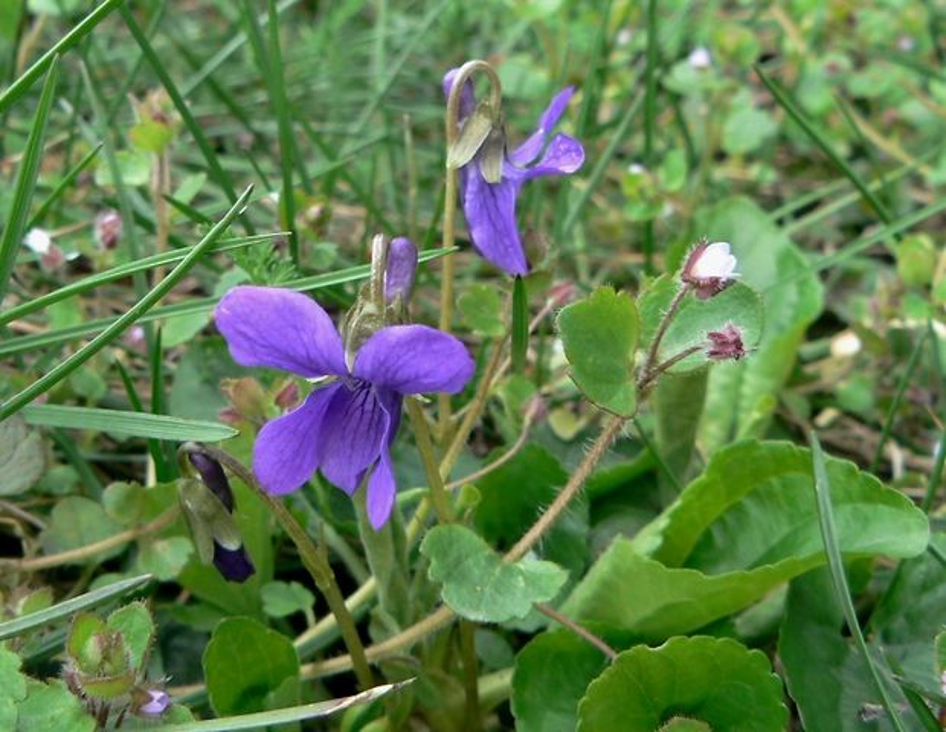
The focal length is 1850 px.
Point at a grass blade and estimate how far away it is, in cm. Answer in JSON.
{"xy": [127, 423], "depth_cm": 15.0}
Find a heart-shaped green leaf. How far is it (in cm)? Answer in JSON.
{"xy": [487, 577], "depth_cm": 14.6}
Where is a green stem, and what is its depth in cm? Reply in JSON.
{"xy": [310, 565], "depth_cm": 14.8}
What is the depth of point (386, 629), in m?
0.16
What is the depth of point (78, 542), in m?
0.17
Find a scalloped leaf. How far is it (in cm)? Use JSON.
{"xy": [740, 540], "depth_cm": 16.8}
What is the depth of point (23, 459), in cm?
15.7
